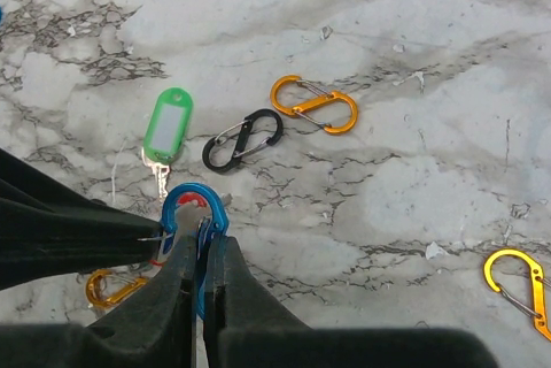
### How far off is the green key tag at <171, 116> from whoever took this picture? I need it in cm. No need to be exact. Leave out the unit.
28

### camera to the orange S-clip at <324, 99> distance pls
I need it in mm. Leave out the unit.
248

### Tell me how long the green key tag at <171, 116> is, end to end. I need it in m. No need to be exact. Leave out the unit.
0.05

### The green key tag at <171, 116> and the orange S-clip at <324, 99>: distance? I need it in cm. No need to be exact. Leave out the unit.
9

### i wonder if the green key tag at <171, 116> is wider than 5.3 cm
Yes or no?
no

